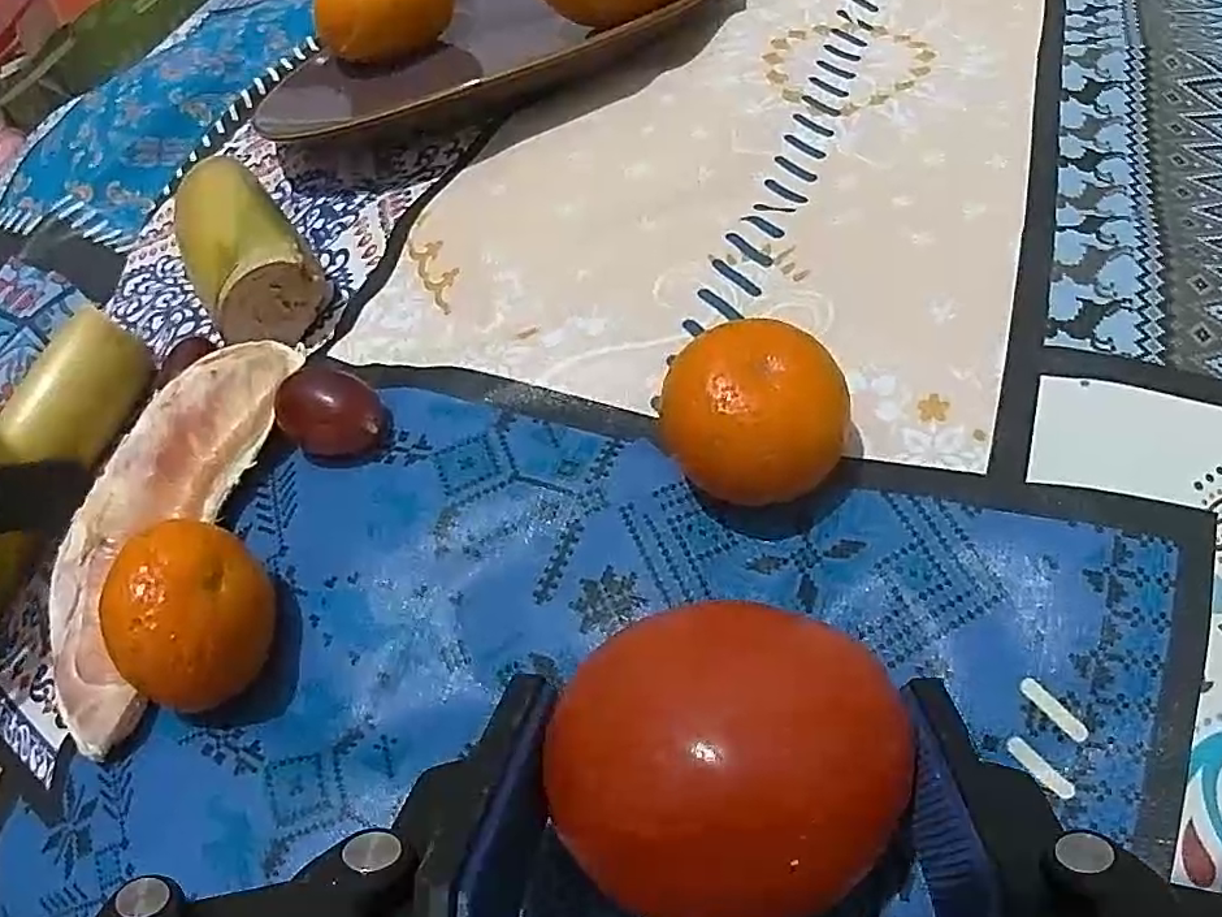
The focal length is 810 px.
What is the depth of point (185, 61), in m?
0.335
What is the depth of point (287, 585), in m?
0.151
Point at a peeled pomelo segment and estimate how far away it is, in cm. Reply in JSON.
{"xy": [180, 450], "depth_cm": 15.8}
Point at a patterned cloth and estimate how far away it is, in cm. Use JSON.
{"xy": [875, 138], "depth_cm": 19.9}
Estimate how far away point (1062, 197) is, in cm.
17.6
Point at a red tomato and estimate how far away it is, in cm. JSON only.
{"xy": [732, 769], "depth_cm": 8.7}
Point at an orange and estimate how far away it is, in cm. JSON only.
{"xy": [758, 411], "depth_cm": 13.3}
